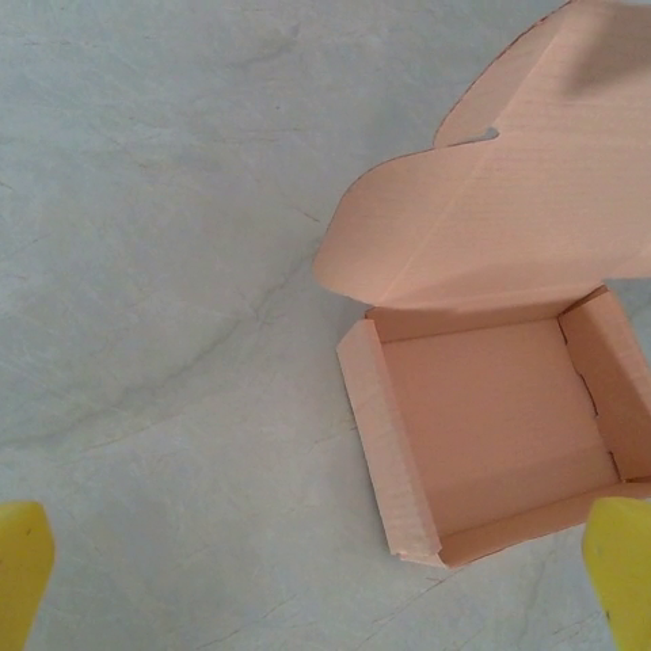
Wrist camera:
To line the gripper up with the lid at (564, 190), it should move 9 centimeters right and 3 centimeters up.
